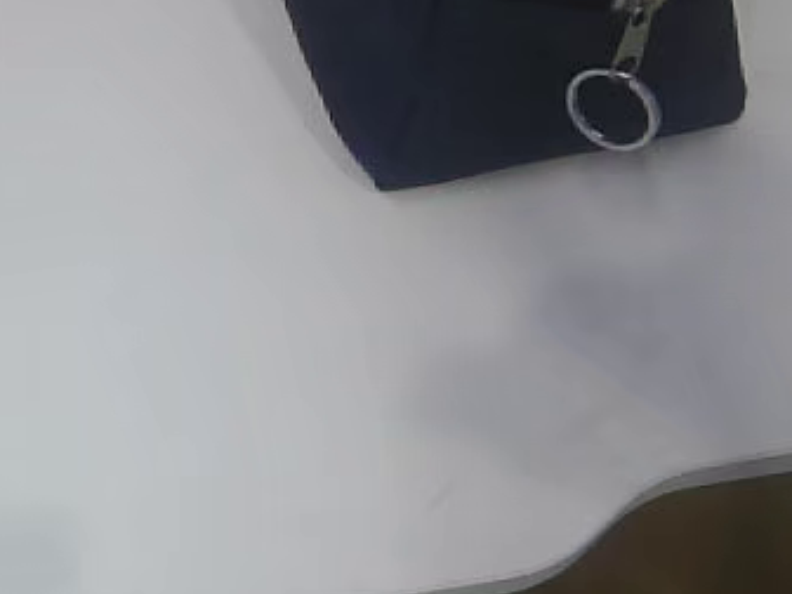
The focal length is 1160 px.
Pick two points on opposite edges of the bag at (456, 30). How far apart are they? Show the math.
Actual size ≈ 15.3 cm
Edge pixels: (295, 30), (736, 30)
Size in the image = 736 − 295 = 441 px
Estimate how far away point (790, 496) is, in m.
1.18
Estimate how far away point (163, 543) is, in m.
0.37
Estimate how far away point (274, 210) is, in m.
0.43
